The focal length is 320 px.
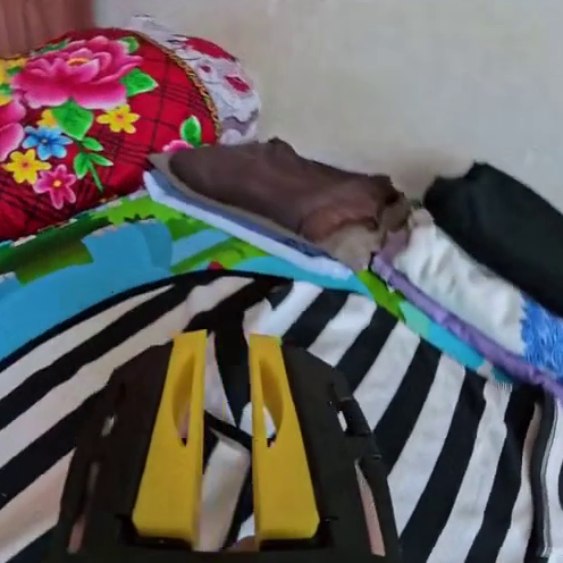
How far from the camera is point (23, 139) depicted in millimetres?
506

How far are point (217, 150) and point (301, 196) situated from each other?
287 mm

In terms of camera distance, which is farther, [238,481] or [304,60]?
[304,60]

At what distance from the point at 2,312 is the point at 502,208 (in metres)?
0.824

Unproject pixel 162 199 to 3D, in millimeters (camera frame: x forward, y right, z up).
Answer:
(682, -259, 192)

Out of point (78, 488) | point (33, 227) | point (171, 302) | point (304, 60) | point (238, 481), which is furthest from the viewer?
point (304, 60)

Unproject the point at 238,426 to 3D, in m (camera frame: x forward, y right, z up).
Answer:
(0.309, -0.042, -0.150)

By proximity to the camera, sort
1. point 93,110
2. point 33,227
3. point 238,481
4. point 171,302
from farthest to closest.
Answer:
point 93,110 → point 33,227 → point 171,302 → point 238,481

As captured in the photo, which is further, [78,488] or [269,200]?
[269,200]

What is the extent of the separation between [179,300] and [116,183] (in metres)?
0.379

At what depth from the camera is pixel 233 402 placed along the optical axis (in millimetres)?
332

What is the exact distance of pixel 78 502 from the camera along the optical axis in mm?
49

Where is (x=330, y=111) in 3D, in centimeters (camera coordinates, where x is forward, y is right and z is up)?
(90.2, 15.8, 50.4)

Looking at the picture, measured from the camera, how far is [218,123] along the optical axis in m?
0.840

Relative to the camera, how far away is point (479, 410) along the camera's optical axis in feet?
1.253

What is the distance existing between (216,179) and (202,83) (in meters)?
0.368

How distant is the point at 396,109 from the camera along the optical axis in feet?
2.606

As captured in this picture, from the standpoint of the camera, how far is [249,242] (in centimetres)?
60.0

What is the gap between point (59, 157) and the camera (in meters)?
0.546

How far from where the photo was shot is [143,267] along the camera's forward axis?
19.88 inches

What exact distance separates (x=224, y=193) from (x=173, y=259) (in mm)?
175

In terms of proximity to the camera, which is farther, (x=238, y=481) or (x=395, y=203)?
(x=395, y=203)

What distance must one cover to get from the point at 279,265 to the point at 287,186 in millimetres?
177
